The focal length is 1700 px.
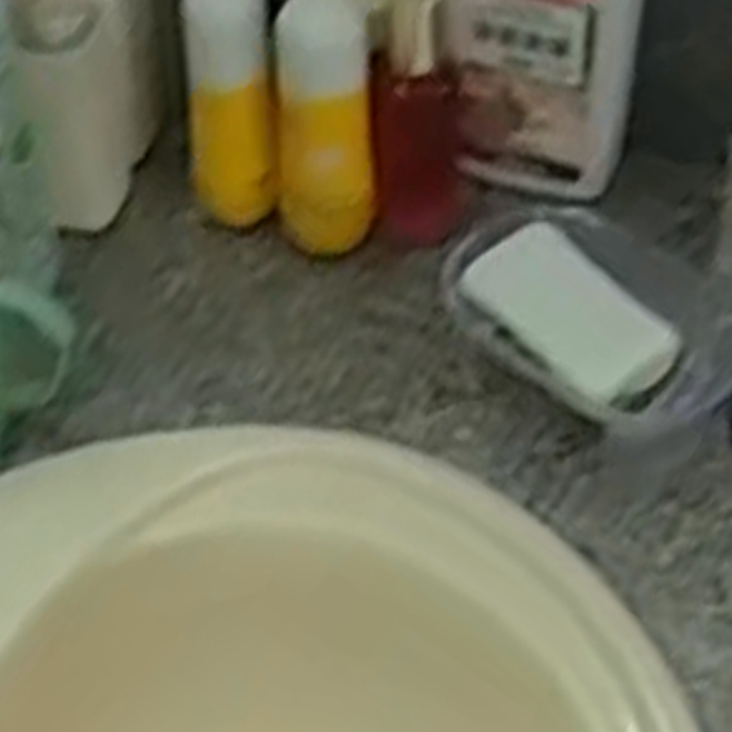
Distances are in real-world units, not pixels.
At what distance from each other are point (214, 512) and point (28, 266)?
180mm

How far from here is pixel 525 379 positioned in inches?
31.94

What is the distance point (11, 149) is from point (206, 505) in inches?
7.68

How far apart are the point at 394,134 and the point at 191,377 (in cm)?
15.7

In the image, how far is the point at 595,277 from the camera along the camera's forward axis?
808mm

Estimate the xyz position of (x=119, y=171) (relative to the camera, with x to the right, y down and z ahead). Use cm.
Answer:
(-13.0, -10.2, 91.3)

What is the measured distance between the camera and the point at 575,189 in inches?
35.66

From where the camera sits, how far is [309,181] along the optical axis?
864 mm

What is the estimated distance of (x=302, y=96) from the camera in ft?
2.75

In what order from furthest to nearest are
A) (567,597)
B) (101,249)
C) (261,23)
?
(101,249) → (261,23) → (567,597)

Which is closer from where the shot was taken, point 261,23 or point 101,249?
point 261,23

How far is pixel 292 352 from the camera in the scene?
2.814 ft

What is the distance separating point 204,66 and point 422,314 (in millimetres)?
164

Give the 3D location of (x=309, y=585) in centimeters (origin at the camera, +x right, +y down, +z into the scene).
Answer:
(-2.5, 9.7, 74.8)

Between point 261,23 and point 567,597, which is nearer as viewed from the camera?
point 567,597

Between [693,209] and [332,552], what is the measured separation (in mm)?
302

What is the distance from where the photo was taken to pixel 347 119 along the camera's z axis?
0.84 metres

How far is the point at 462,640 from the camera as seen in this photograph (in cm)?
73.7

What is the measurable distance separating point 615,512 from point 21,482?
27.9 centimetres

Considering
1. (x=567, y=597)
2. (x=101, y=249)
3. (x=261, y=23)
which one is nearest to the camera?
(x=567, y=597)

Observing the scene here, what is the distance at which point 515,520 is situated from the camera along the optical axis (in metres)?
0.77

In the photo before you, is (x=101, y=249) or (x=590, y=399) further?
(x=101, y=249)

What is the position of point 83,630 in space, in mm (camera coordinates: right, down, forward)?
(-126, 118, 761)
